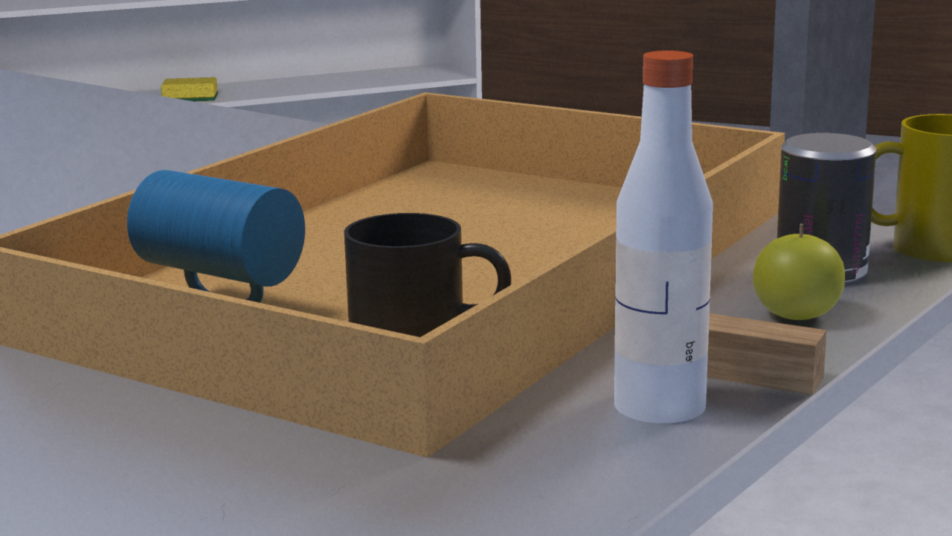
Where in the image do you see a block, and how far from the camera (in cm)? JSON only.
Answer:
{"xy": [766, 353], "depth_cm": 97.7}

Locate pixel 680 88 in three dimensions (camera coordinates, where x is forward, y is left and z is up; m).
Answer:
(0.881, -0.124, 0.108)

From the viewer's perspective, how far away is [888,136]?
4554 mm

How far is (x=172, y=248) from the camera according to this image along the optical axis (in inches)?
42.53

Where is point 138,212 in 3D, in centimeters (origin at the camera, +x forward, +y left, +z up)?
(109.1, 25.2, 4.1)

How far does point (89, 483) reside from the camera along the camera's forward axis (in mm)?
869

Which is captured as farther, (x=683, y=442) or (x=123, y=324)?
(x=123, y=324)

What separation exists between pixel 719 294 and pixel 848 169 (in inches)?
5.49

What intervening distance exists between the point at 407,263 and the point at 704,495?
0.281 meters

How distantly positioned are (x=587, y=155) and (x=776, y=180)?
202 millimetres

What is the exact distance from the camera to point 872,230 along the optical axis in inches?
51.61

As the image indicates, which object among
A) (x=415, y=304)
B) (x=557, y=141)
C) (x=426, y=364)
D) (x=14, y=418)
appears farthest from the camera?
(x=557, y=141)

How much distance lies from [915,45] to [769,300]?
3.610 metres

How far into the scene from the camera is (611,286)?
1080 mm

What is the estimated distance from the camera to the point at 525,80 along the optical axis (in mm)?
5006

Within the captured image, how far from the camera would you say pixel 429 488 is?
0.854m

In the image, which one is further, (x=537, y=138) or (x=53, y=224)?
(x=537, y=138)

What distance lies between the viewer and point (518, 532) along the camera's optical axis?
80.3cm
